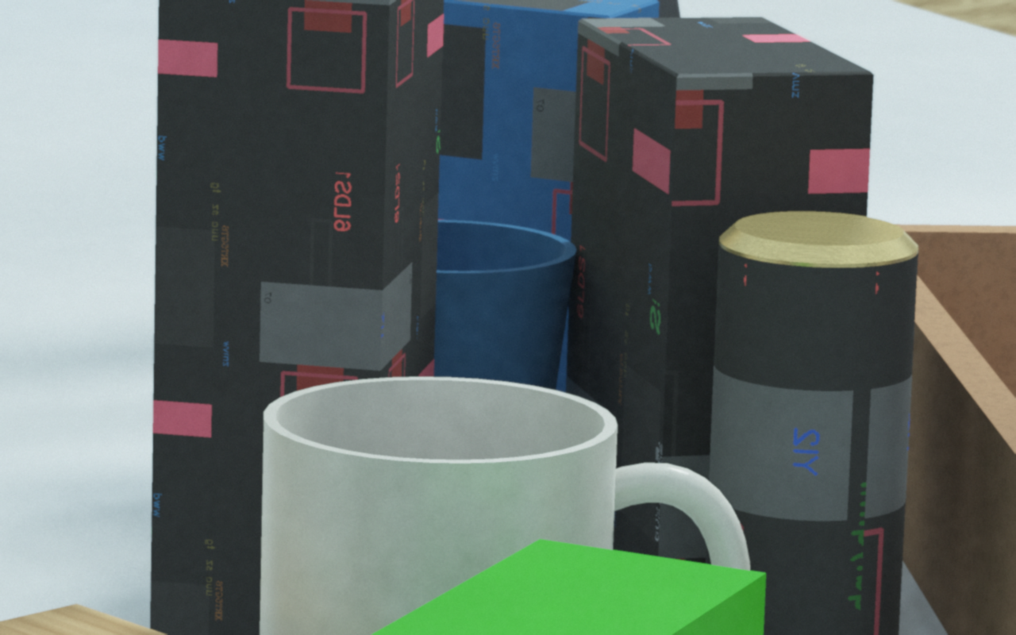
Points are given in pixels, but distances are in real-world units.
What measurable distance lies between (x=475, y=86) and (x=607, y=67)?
107 mm

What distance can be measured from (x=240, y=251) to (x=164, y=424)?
0.175ft

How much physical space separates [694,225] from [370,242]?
0.095 metres

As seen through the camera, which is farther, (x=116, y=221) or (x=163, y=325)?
(x=116, y=221)

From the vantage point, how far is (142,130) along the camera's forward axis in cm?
205.6

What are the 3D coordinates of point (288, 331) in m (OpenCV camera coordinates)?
(-0.059, 0.004, 1.220)

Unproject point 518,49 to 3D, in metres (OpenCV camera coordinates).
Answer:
(0.003, -0.082, 1.389)

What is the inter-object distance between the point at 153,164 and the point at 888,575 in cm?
81.4

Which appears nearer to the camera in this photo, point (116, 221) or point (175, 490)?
point (175, 490)

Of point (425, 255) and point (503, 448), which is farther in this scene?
point (425, 255)

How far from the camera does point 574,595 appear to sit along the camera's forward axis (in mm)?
1042

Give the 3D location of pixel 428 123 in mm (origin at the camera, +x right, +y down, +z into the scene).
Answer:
(-22, -54, 1257)

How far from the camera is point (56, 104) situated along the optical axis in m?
2.114

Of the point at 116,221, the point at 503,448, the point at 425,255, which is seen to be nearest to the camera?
the point at 503,448

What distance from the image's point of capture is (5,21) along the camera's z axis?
2.346 metres

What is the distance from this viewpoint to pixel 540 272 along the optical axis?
130.4cm

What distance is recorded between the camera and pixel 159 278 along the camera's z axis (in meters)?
1.223

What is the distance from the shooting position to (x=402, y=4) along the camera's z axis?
1211mm

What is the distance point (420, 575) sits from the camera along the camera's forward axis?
1.102m

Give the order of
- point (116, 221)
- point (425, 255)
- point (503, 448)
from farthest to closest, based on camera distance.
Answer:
point (116, 221)
point (425, 255)
point (503, 448)

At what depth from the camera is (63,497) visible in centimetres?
143.4

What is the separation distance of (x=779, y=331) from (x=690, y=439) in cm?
7.6

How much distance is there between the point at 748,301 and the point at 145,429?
14.82 inches
